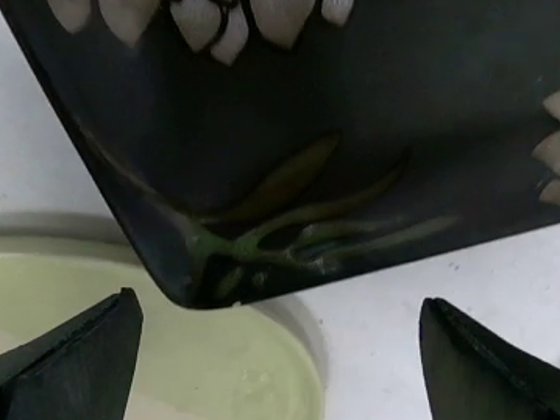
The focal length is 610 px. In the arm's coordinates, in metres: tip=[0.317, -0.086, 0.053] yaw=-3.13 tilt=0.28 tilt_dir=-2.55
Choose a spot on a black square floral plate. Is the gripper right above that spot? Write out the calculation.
Black square floral plate: pixel (320, 67)
Going straight down, the gripper lands at: (259, 239)
Offset right in the image ≈ 0.019 m
Offset up in the image ≈ 0.045 m
Image right, in the arm's axes = (cos(yaw), sin(yaw)) = (cos(-3.13), sin(-3.13)) = (-1.000, -0.012)
Image up, in the arm's axes = (-sin(yaw), cos(yaw)) = (0.012, -1.000)
Move = offset right × image right + offset up × image up = 0.019 × (-1.000, -0.012) + 0.045 × (0.012, -1.000) = (-0.018, -0.045) m
Goal = tip + move = (0.317, -0.086) + (-0.018, -0.045) = (0.299, -0.131) m
Length of the move = √((-0.018)² + (-0.045)²) = 0.048 m
Lined up (within 0.02 m)? 0.048 ≥ 0.02, so no
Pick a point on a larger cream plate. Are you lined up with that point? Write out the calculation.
Larger cream plate: pixel (222, 419)
Going straight down, the gripper lands at: (259, 239)
Offset right in the image ≈ -0.017 m
Offset up in the image ≈ -0.109 m
Image right, in the arm's axes = (cos(yaw), sin(yaw)) = (cos(-3.13), sin(-3.13)) = (-1.000, -0.012)
Image up, in the arm's axes = (-sin(yaw), cos(yaw)) = (0.012, -1.000)
Move = offset right × image right + offset up × image up = -0.017 × (-1.000, -0.012) + (-0.109) × (0.012, -1.000) = (0.016, 0.109) m
Goal = tip + move = (0.317, -0.086) + (0.016, 0.109) = (0.333, 0.023) m
Length of the move = √(0.016² + 0.109²) = 0.110 m
Lined up (within 0.02 m)? 0.110 ≥ 0.02, so no
